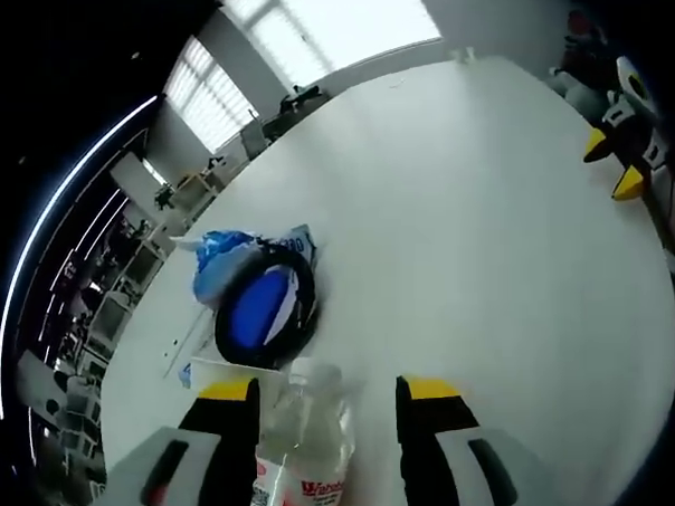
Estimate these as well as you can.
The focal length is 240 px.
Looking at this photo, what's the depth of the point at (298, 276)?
23.1 cm
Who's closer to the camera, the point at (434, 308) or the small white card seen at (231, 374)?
the small white card seen at (231, 374)
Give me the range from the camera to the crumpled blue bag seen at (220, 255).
26.9 cm
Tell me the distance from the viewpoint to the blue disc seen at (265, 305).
23.6 cm
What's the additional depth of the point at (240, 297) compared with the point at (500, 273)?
11.2 cm
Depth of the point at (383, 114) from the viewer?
54.5 cm
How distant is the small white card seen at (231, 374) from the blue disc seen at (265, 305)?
11.6 cm
